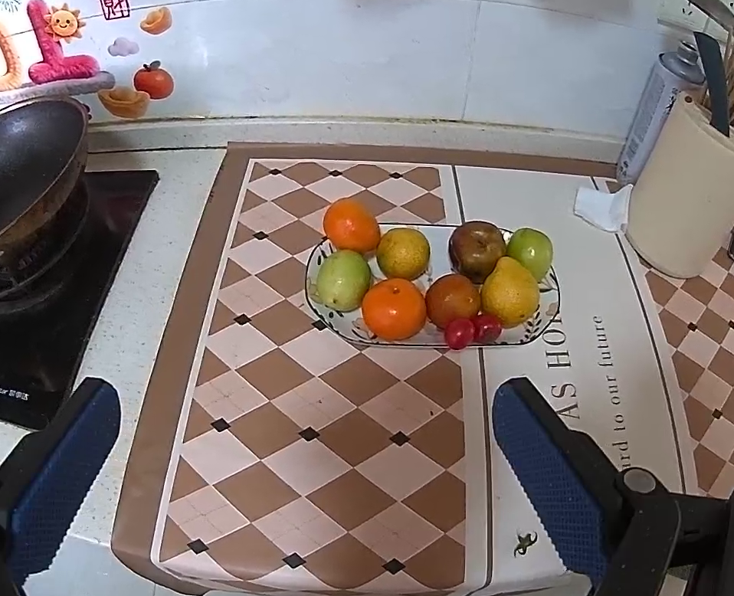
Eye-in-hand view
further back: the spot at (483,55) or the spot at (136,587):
the spot at (136,587)
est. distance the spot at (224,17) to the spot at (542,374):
22.1 in
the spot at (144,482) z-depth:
14.8 in
